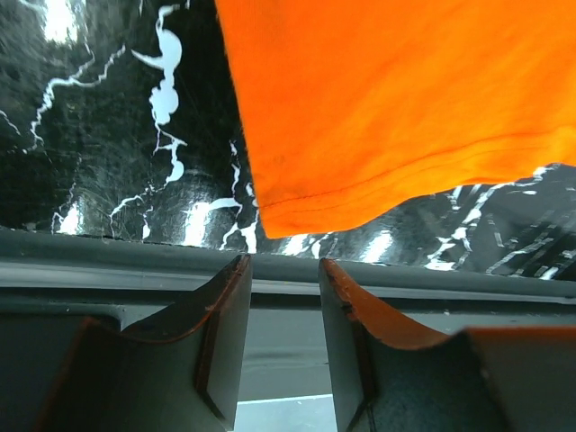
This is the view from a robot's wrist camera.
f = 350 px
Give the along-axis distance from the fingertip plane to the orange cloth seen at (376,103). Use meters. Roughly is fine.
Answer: 0.03 m.
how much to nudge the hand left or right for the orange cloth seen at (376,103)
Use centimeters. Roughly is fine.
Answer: Right by 3 cm.
